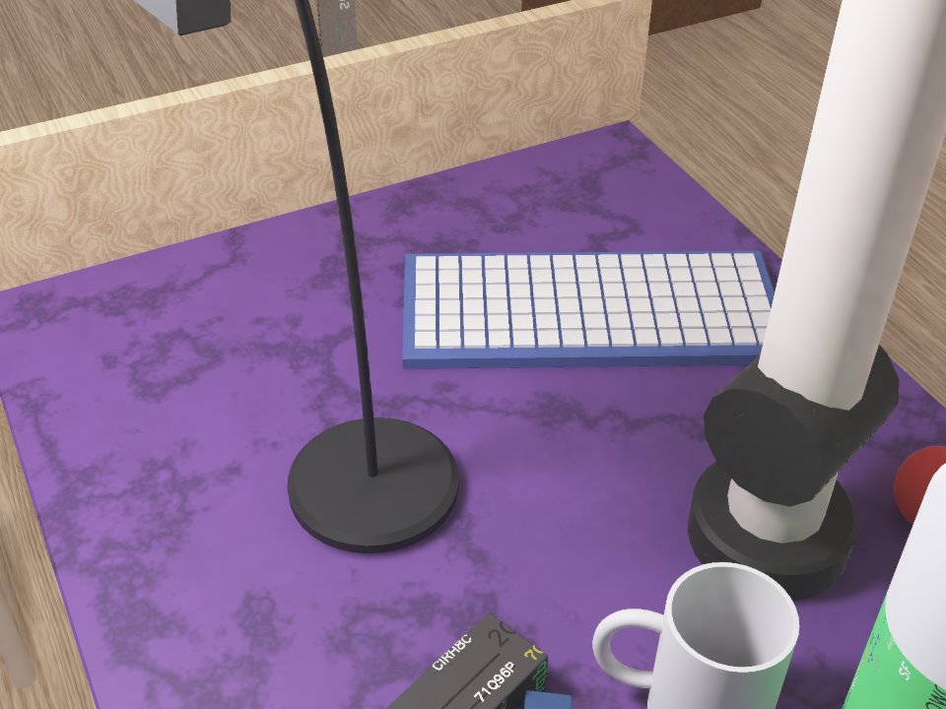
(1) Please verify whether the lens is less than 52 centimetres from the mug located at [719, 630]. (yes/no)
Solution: No
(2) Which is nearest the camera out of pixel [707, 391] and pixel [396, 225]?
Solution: Pixel [707, 391]
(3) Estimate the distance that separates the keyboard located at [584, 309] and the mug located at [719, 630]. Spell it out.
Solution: Thirty-two centimetres
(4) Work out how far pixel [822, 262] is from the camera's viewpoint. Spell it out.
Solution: Sixty-four centimetres
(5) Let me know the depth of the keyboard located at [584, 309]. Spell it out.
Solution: Ninety-eight centimetres
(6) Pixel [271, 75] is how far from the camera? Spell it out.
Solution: One hundred two centimetres
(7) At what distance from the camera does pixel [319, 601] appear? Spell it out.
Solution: Seventy-nine centimetres
